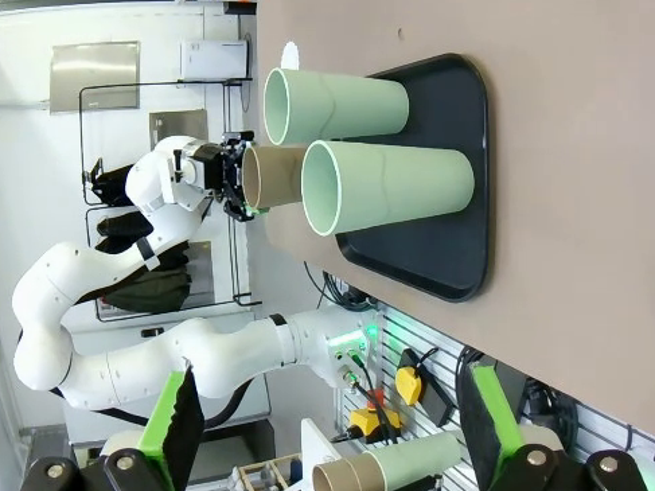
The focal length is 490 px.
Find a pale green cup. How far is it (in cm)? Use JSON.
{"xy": [357, 184], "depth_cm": 41.1}
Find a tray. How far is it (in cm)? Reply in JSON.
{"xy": [437, 256], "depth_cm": 55.0}
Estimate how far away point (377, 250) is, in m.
0.677
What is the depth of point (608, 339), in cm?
34.2
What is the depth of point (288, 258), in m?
3.427
